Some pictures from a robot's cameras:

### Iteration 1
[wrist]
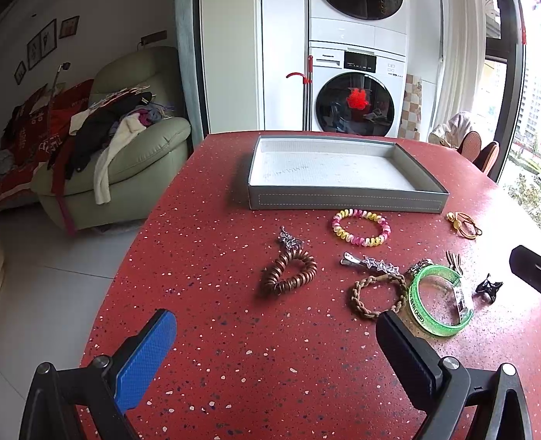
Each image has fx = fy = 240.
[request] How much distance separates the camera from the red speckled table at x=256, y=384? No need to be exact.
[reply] Maybe 140 millimetres.

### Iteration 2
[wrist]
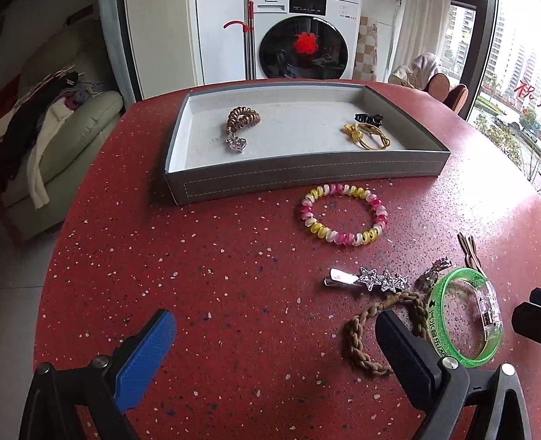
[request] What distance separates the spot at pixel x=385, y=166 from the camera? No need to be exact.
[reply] Maybe 206 millimetres.
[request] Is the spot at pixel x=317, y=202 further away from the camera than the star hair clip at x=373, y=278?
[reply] Yes.
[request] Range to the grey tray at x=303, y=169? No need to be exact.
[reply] 192 millimetres or so.
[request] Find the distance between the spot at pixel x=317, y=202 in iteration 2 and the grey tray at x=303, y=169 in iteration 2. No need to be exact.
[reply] roughly 30 millimetres
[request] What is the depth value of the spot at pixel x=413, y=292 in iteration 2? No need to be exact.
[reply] Roughly 140 millimetres from the viewpoint.
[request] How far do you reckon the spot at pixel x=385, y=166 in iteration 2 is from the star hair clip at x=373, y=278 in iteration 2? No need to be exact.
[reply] I'd say 120 millimetres.
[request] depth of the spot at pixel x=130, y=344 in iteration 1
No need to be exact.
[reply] I'd say 71 millimetres.
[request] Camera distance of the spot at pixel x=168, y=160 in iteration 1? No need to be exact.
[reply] 960 millimetres from the camera.
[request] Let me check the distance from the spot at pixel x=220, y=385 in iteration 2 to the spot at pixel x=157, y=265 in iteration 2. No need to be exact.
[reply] Approximately 96 millimetres.
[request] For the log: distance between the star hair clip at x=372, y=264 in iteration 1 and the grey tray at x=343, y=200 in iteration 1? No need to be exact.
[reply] approx 102 millimetres
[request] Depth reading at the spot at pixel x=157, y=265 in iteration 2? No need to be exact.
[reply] 159 millimetres from the camera.
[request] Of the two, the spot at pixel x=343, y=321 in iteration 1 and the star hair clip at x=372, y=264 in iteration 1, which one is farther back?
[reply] Looks like the star hair clip at x=372, y=264 in iteration 1.
